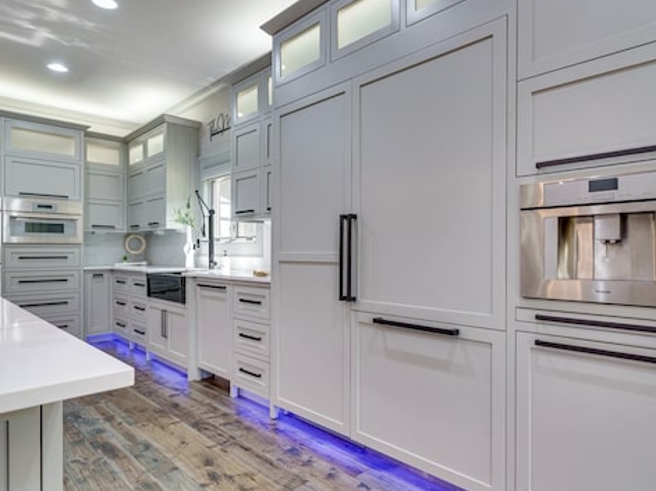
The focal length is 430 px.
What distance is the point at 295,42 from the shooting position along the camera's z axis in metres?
2.77

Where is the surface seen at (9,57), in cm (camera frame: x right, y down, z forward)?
(-288, -170, 414)

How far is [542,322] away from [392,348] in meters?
0.76

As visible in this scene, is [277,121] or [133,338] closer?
[277,121]

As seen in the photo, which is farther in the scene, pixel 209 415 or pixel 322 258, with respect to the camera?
pixel 209 415

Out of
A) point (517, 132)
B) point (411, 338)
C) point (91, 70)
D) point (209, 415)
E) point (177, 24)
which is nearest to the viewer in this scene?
point (517, 132)

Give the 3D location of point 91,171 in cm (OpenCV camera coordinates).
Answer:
(-290, -90, 550)

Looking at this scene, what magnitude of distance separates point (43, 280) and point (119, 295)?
2.46 ft

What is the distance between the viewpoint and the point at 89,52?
13.0ft

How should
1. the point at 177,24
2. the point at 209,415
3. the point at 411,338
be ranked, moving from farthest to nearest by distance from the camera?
the point at 177,24, the point at 209,415, the point at 411,338

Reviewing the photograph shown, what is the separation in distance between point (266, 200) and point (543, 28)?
234 centimetres

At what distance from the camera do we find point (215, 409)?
3.04 metres

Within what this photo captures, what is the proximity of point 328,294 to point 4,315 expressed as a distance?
1.45 metres

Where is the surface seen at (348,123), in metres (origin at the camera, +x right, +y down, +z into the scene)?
(0.12, -0.65, 2.30)

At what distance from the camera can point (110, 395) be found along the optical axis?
3381 millimetres

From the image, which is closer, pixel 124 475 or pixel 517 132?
pixel 517 132

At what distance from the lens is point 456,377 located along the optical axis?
178cm

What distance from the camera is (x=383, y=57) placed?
6.98 ft

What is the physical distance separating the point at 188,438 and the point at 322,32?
2507 mm

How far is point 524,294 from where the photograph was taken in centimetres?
155

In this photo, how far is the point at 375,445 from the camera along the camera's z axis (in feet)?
6.95

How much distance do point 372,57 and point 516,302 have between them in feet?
4.60

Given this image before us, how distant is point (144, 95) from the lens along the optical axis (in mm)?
4987
